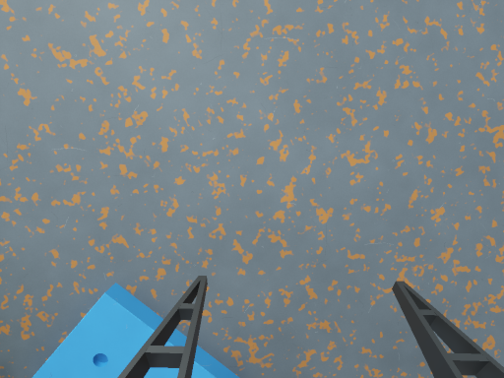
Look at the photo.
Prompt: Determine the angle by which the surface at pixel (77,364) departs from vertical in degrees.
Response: 90

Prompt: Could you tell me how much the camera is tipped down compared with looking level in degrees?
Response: 84

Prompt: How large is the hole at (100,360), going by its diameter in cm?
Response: 1.0

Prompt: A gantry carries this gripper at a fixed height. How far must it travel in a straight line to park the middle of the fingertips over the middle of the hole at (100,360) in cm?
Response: 14.0

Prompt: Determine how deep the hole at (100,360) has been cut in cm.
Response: 0.4

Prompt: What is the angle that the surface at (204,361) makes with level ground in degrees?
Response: 89

